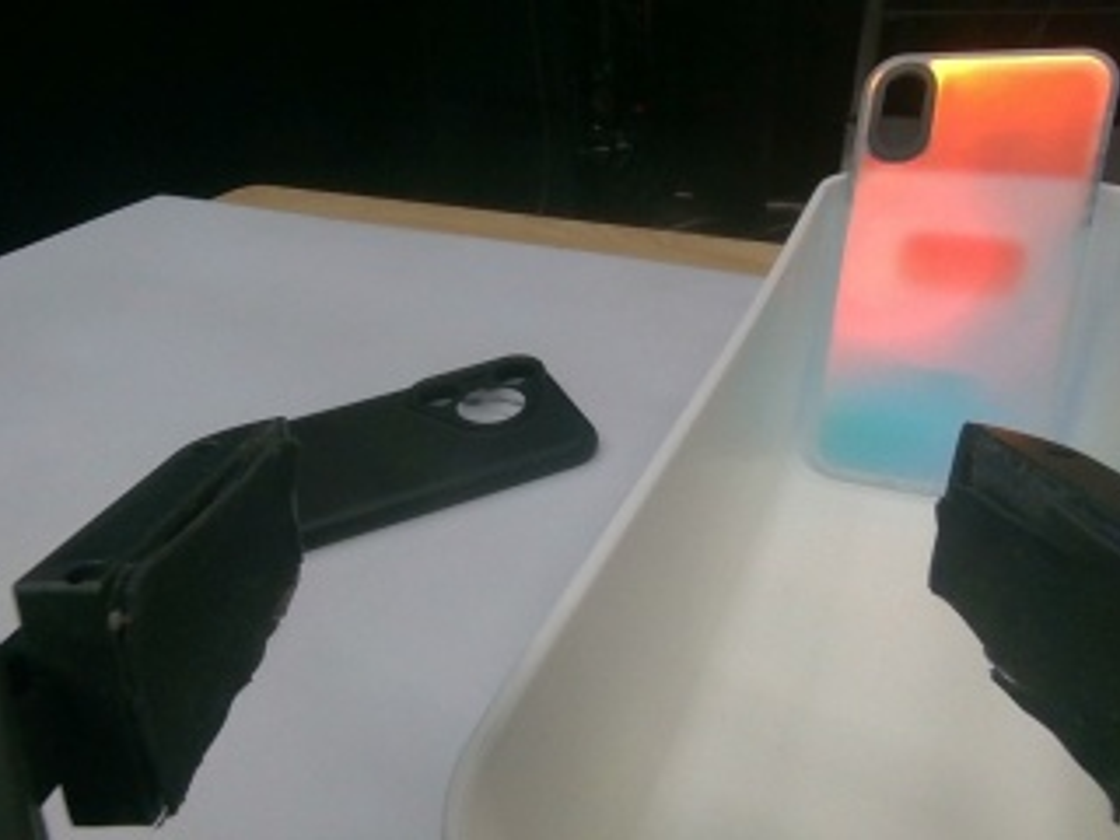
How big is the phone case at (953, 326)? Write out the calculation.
Actual size ~ 14.5 cm
Endpoints: (929, 488), (994, 52)
Size in the image = sqrt((994 - 929)**2 + (488 - 52)**2) = 441 px
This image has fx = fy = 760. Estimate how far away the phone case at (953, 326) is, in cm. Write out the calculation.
Depth = focal length * actual size / size in the image = 760 * 14.5 / 441 = 25.0 cm
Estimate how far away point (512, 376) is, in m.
0.339
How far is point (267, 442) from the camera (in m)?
0.088
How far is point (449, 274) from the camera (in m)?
0.465
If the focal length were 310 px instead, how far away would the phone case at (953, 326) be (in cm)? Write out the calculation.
Depth = focal length * actual size / size in the image = 310 * 14.5 / 441 = 10.2 cm
